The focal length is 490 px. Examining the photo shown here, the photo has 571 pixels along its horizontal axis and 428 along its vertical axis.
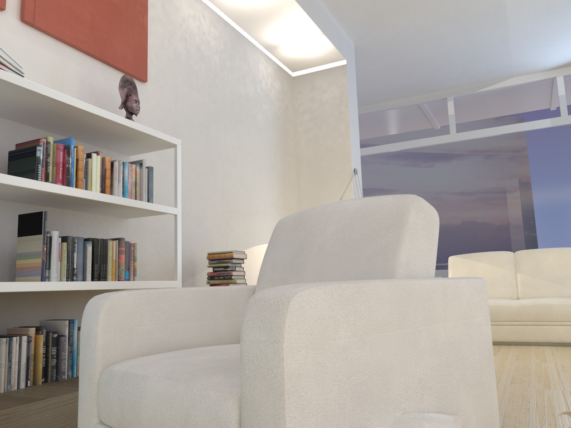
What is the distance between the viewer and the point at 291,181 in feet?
19.3

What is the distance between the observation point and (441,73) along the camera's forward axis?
23.8ft

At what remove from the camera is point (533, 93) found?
311 inches

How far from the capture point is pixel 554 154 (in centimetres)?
714

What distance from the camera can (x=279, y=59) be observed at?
5.85m

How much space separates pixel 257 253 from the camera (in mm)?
4992

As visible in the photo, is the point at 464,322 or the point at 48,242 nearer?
the point at 464,322

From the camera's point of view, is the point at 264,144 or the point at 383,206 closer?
the point at 383,206

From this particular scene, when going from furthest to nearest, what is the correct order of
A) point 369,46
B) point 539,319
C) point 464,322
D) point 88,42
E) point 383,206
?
point 369,46, point 539,319, point 88,42, point 383,206, point 464,322

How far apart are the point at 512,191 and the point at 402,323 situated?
274 inches

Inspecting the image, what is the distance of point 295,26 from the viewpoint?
5.12 meters

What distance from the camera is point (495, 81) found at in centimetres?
758

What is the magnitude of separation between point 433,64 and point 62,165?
18.9ft

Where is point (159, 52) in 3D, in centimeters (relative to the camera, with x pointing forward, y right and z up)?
(390, -99, 128)

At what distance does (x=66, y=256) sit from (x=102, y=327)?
1181 mm

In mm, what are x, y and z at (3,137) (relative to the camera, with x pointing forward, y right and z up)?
(2644, -1510, 410)

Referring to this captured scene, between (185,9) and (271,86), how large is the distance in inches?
62.1

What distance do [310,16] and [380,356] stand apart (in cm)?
454

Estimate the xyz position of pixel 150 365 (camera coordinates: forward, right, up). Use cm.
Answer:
(126, -34, -39)

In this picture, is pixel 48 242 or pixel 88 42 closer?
pixel 48 242

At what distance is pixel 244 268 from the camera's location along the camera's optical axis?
473 centimetres

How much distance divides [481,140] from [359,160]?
9.60m

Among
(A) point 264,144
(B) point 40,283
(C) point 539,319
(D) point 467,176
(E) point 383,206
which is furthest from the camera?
(D) point 467,176
